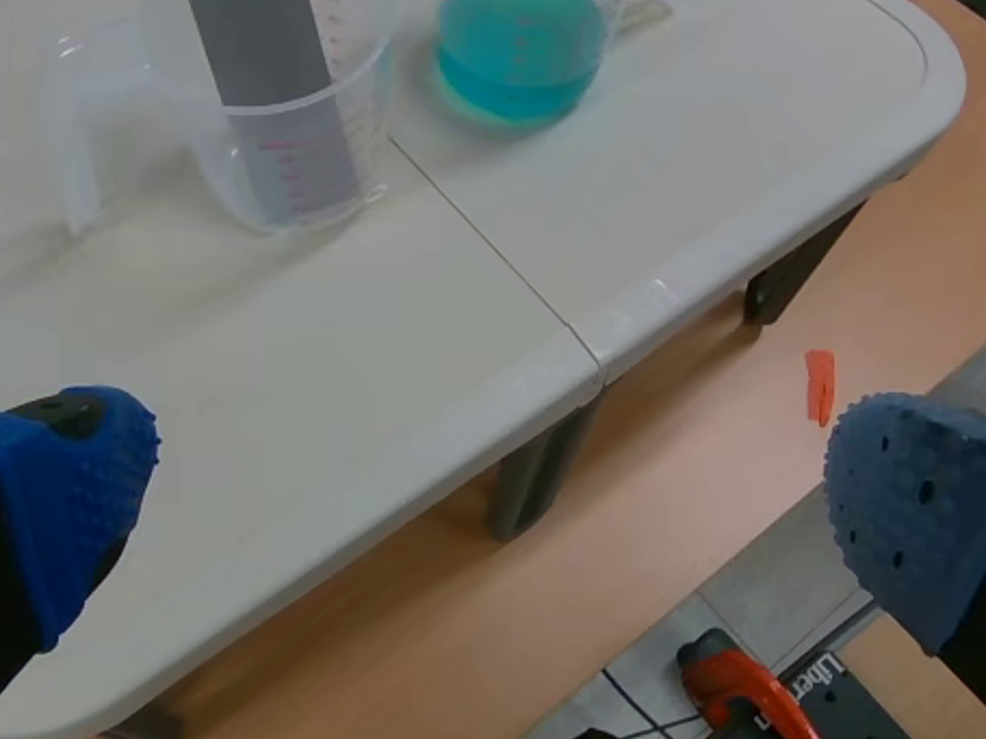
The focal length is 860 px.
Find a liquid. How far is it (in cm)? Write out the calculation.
Position in the image: (523, 37)
Edges: (441, 42), (601, 51)
Apparent span = sqrt((601 - 441)^2 + (51 - 42)^2) = 160 px
Real span ≈ 7.1 cm
Distance from the camera = focal length * real span / apparent span = 860 * 7.1 / 160 = 38.2 cm
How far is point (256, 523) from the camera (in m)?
0.303
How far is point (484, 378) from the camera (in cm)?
33.2
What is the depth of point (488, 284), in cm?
35.0
